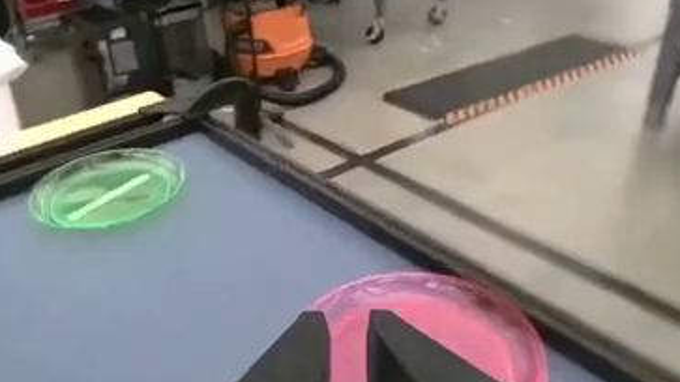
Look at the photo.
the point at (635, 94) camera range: 2.73 m
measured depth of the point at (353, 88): 2.92 m
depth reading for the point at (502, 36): 3.43 m
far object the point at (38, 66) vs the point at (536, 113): the point at (38, 66)
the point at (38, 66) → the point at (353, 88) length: 1.71 m
